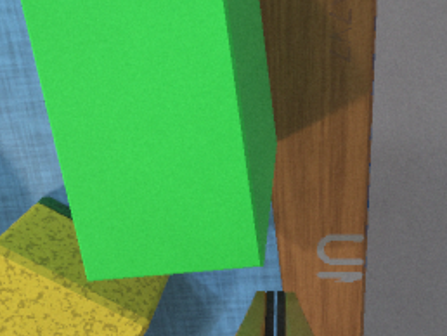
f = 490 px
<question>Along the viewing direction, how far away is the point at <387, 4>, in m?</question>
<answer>About 0.952 metres.</answer>
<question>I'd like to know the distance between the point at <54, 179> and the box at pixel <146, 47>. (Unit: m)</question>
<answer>Around 0.135 metres.</answer>
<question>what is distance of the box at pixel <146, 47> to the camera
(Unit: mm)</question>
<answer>Estimated at 110 millimetres.</answer>
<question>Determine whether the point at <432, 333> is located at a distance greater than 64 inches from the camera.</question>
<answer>No</answer>
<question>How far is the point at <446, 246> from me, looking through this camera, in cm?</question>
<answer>115.5 centimetres.</answer>
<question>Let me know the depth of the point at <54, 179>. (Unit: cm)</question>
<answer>Around 22.9 centimetres.</answer>
